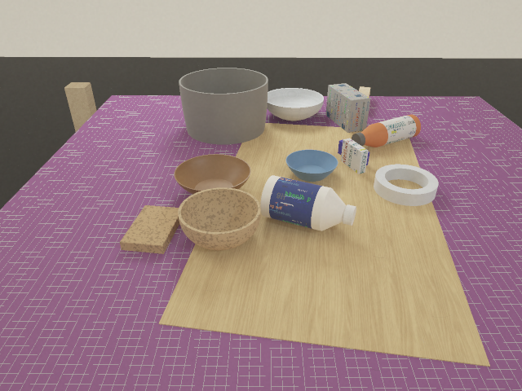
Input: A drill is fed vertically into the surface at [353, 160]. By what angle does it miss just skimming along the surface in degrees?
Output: 0
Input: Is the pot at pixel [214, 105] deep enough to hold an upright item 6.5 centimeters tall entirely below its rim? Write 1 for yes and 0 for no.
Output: 1
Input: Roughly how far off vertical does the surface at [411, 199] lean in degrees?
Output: 0
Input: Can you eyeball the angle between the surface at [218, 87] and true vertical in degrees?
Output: 3
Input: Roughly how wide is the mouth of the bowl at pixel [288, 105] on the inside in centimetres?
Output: 14.7
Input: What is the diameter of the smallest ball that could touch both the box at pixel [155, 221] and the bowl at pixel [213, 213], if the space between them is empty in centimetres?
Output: 1.9
